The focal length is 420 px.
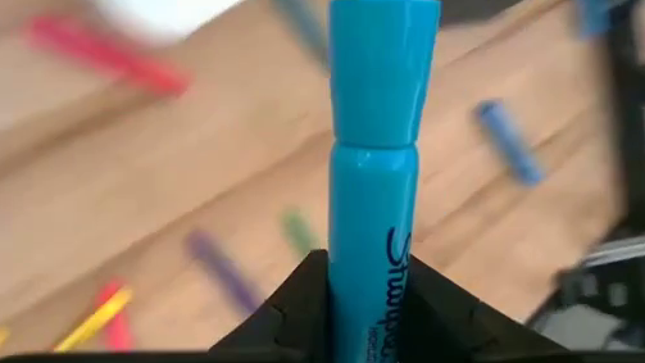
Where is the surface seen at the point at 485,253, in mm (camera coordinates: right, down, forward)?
(180, 79, 454)

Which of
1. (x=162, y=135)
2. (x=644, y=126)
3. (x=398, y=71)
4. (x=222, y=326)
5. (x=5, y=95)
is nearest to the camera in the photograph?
(x=398, y=71)

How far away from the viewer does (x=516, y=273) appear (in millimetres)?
488

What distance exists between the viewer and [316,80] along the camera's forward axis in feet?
1.069

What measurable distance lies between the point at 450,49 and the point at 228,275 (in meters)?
0.289

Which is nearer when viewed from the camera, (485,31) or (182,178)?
(182,178)

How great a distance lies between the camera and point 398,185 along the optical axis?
0.074 meters

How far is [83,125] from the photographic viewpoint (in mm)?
247

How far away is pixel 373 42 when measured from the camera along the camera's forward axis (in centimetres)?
6.8

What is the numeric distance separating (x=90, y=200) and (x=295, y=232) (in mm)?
145

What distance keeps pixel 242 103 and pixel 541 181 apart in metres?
0.382

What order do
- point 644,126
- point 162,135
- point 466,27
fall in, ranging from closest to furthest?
point 162,135
point 466,27
point 644,126

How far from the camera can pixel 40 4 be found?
232 millimetres

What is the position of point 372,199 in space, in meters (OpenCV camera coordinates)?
(0.009, 0.003, 0.074)

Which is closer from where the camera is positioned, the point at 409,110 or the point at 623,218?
the point at 409,110

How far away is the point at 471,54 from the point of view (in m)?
0.414

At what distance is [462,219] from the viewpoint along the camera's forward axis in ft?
1.405

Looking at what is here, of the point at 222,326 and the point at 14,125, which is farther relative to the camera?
the point at 222,326

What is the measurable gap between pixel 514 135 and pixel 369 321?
43.8 centimetres

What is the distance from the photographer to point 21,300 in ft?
0.774

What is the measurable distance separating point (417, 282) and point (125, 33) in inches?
9.69

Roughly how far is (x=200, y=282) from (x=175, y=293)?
0.018 m

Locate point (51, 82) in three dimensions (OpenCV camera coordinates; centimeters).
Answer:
(-15.4, -5.6, 23.7)
